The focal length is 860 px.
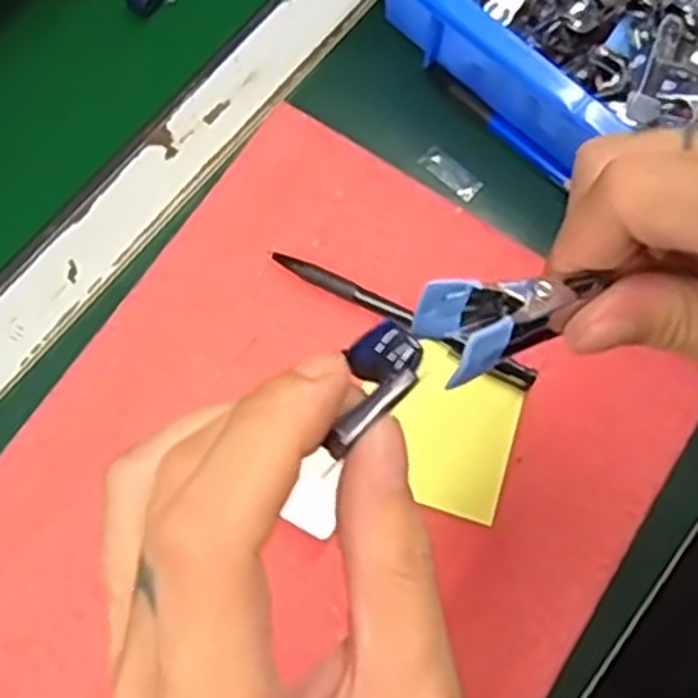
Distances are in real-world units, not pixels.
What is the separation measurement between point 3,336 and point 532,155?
0.954 ft

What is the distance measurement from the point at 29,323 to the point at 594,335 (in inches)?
12.20

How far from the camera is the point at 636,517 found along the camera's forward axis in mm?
414

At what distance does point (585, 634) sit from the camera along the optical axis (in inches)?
16.07

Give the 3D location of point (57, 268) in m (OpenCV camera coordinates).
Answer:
(-0.152, -0.043, 0.441)

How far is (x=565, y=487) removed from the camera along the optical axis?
0.416 metres

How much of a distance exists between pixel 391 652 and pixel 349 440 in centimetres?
4.6

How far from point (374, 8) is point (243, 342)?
0.205m

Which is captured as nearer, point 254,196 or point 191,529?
point 191,529

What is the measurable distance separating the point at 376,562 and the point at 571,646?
241 mm

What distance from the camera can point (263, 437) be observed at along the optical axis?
6.53 inches

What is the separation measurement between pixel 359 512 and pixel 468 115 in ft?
1.047

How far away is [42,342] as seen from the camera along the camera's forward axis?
43.4 centimetres

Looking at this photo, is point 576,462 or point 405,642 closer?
point 405,642

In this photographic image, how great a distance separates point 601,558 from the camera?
1.339 ft

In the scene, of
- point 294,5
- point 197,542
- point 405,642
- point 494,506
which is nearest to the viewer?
point 197,542

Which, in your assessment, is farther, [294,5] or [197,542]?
[294,5]

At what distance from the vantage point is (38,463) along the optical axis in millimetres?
409

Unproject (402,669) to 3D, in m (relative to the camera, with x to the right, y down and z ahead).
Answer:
(0.011, 0.068, 0.191)

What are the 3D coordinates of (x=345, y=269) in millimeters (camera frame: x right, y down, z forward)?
(-2, -42, 434)

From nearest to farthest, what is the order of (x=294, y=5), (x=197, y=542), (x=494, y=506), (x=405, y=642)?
1. (x=197, y=542)
2. (x=405, y=642)
3. (x=494, y=506)
4. (x=294, y=5)

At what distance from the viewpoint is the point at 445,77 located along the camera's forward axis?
1.512 feet

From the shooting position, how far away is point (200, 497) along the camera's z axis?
0.521 feet
